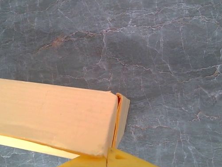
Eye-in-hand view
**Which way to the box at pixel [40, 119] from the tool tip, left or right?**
Left

